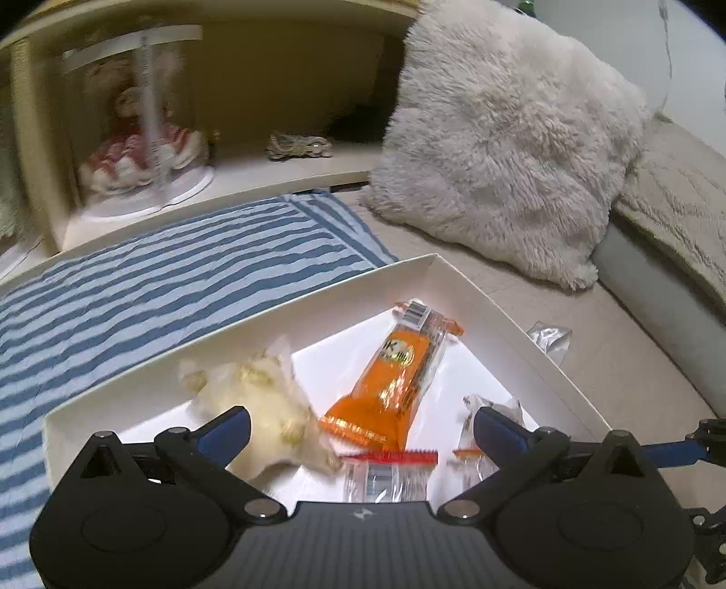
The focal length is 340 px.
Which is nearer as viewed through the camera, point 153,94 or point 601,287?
point 153,94

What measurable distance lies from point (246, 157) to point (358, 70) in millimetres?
346

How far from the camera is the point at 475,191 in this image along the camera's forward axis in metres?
0.35

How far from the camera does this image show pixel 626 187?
35.8 centimetres

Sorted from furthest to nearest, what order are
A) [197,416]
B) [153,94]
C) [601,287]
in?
[601,287]
[153,94]
[197,416]

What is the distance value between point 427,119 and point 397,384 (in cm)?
30.9

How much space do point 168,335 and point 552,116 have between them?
439 millimetres

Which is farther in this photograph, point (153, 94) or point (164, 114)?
point (164, 114)

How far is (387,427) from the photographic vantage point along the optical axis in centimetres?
20.0

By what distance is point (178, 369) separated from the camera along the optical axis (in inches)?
7.31

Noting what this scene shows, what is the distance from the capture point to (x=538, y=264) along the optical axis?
38.2cm

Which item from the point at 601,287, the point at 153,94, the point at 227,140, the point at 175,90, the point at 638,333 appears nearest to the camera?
the point at 153,94

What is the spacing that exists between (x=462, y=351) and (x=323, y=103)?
0.59 meters

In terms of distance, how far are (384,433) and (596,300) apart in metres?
0.43

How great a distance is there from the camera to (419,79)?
1.071ft

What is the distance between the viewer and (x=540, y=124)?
0.936 ft

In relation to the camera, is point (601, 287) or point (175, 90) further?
point (601, 287)

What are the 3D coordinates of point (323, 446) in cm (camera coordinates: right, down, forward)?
(-2.2, 6.6, 18.4)

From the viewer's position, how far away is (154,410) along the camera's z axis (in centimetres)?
18.8

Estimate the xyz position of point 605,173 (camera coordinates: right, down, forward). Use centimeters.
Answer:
(31.4, -20.3, 31.8)

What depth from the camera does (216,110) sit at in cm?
46.3

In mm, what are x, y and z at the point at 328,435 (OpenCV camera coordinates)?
(-21, 65, 204)

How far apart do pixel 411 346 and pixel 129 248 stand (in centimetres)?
30.4
